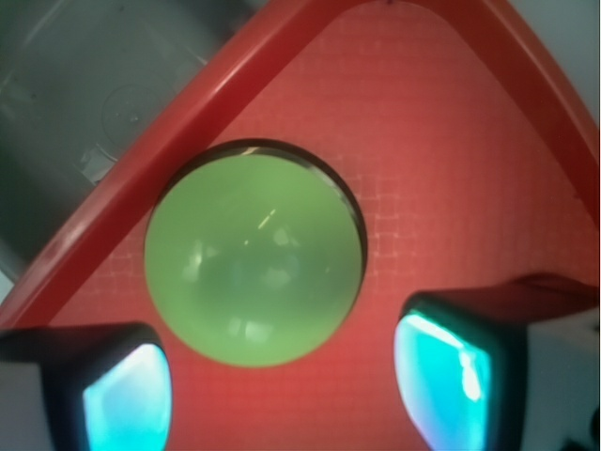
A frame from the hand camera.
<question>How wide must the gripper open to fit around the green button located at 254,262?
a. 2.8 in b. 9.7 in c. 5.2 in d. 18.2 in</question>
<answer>a. 2.8 in</answer>
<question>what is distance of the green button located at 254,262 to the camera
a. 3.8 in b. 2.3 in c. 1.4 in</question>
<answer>a. 3.8 in</answer>
